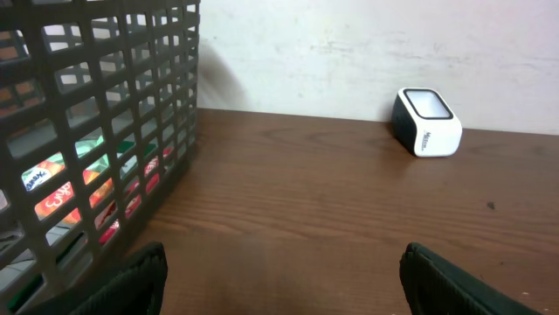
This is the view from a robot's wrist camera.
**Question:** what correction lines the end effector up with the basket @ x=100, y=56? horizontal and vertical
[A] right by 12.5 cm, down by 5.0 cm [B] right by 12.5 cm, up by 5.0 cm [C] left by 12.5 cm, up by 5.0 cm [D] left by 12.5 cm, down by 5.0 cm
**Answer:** [C] left by 12.5 cm, up by 5.0 cm

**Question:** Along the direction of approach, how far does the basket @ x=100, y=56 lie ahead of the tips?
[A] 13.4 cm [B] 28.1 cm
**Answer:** [A] 13.4 cm

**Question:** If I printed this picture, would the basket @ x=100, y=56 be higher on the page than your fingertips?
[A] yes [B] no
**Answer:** [A] yes

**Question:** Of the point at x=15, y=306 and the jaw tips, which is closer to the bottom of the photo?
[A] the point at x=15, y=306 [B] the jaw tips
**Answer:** [A] the point at x=15, y=306

